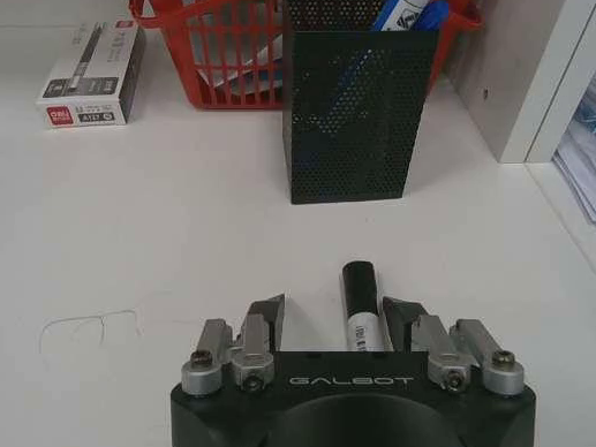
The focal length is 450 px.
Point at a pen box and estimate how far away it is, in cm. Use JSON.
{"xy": [92, 80], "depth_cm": 33.6}
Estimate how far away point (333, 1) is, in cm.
26.4
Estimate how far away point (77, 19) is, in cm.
45.1
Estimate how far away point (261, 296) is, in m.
0.236
